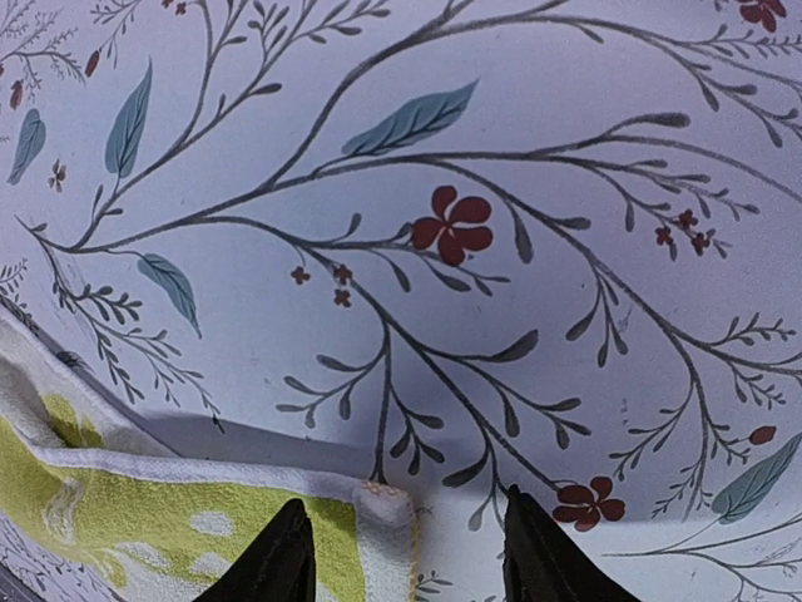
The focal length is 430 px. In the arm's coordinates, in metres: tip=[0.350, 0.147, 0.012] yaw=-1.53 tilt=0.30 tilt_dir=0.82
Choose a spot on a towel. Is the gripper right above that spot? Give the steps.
Towel: pixel (148, 519)
Where the gripper would land: (408, 516)
Error right in the picture ~ -0.081 m
Error up in the picture ~ -0.018 m
Picture right, in the arm's axes = (cos(yaw), sin(yaw)) = (cos(-1.53), sin(-1.53)) = (0.041, -0.999)
Picture up, in the arm's axes = (-sin(yaw), cos(yaw)) = (0.999, 0.041)
Move = error right * picture right + error up * picture up = -0.081 * (0.041, -0.999) + (-0.018) * (0.999, 0.041) = (-0.021, 0.080) m
New position = tip + move = (0.350, 0.147) + (-0.021, 0.080) = (0.329, 0.227) m
Length of the move = sqrt((-0.021)**2 + 0.080**2) = 0.083 m
Lined up (within 0.02 m)? 0.083 >= 0.02, so no
